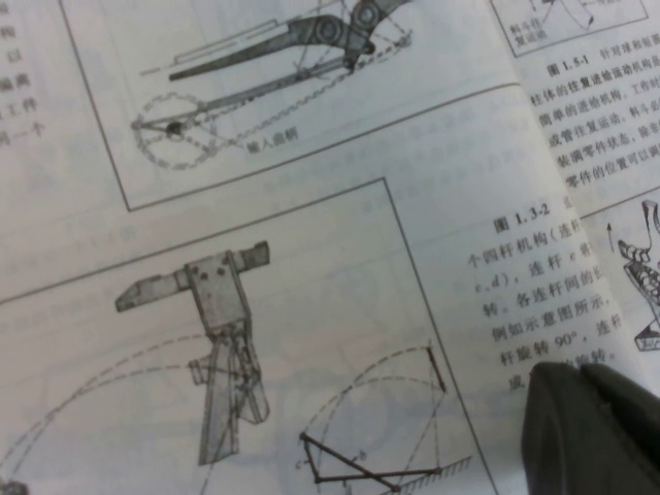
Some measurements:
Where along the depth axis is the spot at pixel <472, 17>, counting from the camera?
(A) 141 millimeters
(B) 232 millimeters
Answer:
A
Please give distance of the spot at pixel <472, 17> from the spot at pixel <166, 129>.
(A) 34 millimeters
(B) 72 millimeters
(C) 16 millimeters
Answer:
B
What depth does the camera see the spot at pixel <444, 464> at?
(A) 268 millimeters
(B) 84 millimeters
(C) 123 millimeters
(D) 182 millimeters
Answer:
C
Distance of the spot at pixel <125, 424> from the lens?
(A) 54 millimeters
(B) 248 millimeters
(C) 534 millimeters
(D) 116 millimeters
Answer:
D
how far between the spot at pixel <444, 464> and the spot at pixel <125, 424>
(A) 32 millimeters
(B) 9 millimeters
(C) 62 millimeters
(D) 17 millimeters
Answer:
C
